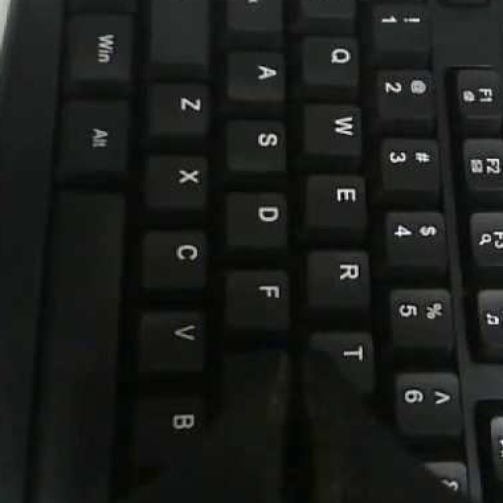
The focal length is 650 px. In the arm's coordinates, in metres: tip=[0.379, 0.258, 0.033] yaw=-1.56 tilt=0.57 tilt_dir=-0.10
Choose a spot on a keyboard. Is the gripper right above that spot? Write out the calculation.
Keyboard: pixel (291, 156)
Spot straight below the gripper: (285, 426)
Offset right in the image ≈ 0.001 m
Offset up in the image ≈ 0.063 m
Image right, in the arm's axes = (cos(yaw), sin(yaw)) = (cos(-1.56), sin(-1.56)) = (0.011, -1.000)
Image up, in the arm's axes = (-sin(yaw), cos(yaw)) = (1.000, 0.011)
Move = offset right × image right + offset up × image up = 0.001 × (0.011, -1.000) + 0.063 × (1.000, 0.011) = (0.063, 0.000) m
Target = tip + move = (0.379, 0.258) + (0.063, 0.000) = (0.442, 0.258) m
Length of the move = √(0.063² + 0.000²) = 0.063 m
Lined up (within 0.02 m)? 0.063 ≥ 0.02, so no
